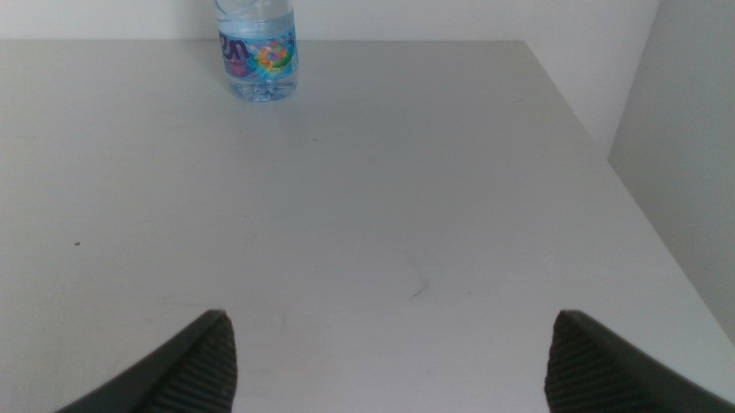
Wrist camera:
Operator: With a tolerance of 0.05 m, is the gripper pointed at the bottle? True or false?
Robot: False
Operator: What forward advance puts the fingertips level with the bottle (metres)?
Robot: About 0.360 m
